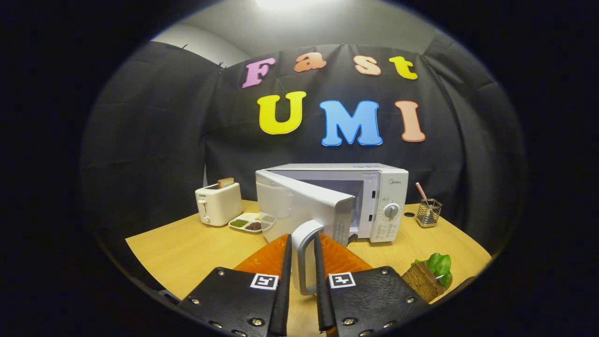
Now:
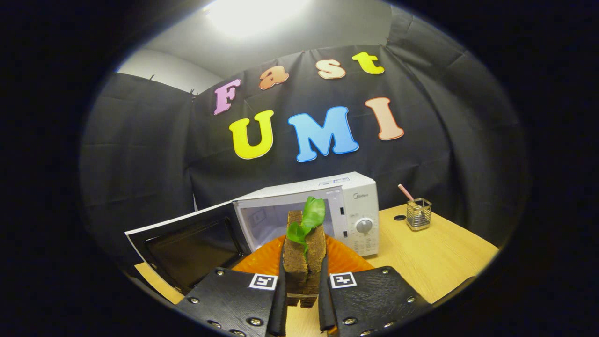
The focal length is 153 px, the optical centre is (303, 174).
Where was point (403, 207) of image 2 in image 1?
[413, 205]
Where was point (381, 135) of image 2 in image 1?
[404, 136]
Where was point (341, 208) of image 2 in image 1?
[374, 191]
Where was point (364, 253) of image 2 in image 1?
[383, 239]
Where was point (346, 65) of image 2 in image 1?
[382, 65]
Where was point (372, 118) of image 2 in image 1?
[399, 118]
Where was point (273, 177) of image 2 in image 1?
[293, 156]
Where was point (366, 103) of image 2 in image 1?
[395, 103]
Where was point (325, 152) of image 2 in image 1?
[350, 141]
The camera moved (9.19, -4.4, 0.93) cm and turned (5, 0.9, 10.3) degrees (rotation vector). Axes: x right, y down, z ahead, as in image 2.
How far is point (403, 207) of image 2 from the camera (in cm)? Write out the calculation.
Same point in image 1: (413, 205)
Lens distortion: too large to triangulate
Depth ≈ 63.3 cm
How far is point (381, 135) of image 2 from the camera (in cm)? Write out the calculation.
Same point in image 1: (404, 136)
Lens distortion: too large to triangulate
Depth ≈ 71.2 cm
